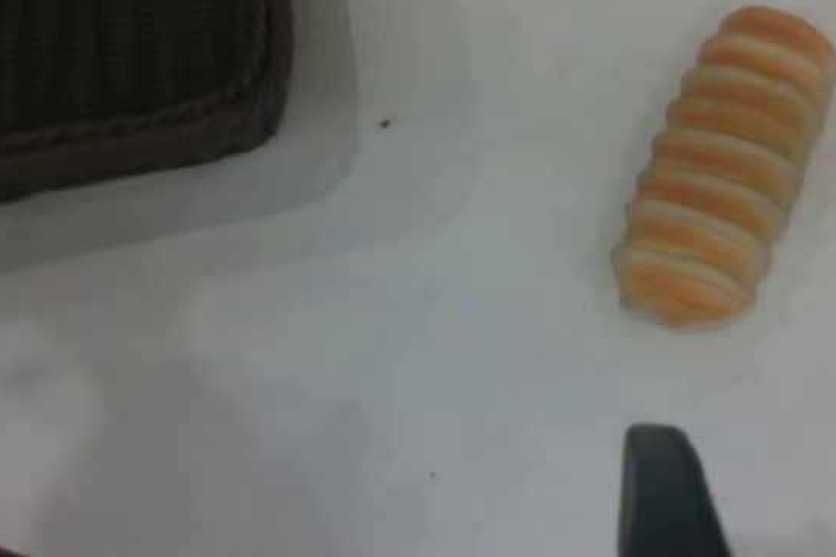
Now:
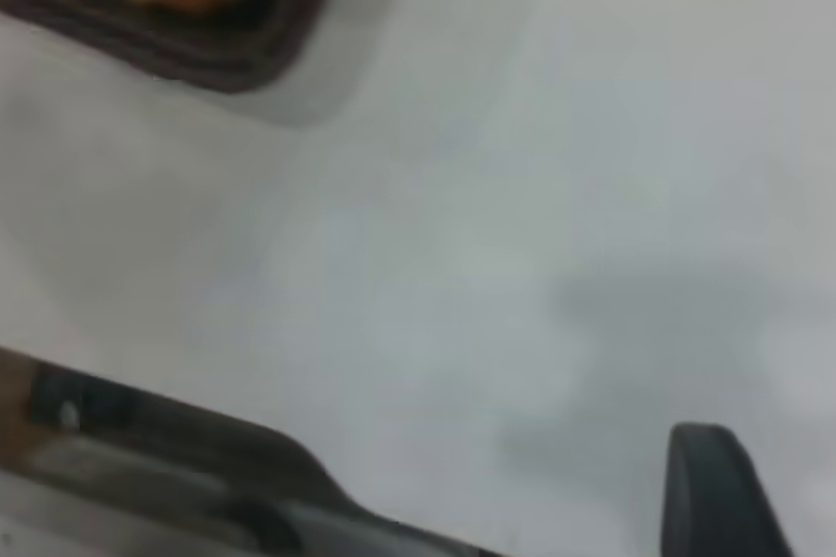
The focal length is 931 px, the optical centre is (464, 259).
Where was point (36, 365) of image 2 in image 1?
out of view
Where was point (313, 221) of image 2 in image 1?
[398, 418]
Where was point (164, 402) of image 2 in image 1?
out of view
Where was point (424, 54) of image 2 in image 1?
[514, 238]
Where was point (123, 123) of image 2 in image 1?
[209, 322]
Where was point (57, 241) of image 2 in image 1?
[133, 448]
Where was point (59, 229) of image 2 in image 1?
[136, 435]
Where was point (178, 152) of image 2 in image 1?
[261, 349]
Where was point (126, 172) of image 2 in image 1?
[208, 372]
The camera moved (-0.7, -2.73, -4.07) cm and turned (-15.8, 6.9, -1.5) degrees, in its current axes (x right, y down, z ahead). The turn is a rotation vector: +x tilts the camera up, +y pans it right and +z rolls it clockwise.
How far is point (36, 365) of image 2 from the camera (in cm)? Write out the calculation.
Match in image 1: out of view, so can't triangulate
Estimated depth ≈ 47.3 cm
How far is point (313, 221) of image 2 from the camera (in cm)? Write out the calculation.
Match in image 1: (398, 418)
Lens distortion: small
With the camera's turn undone = (398, 418) rotated by (15.8, -6.9, 1.5) degrees = (283, 156)
Shift in y = 156 − 221 = -65 px
Pixels from centre = 156 − 259 = -103 px
Depth = (focal length × move down − pixels from centre × move ahead) ÷ shift = (931 × (-2.73) − (-103) × (-4.07)) ÷ (-65) = (-2541.63 − 419.21) ÷ (-65) = -2960.84 ÷ (-65) = 45.6 cm
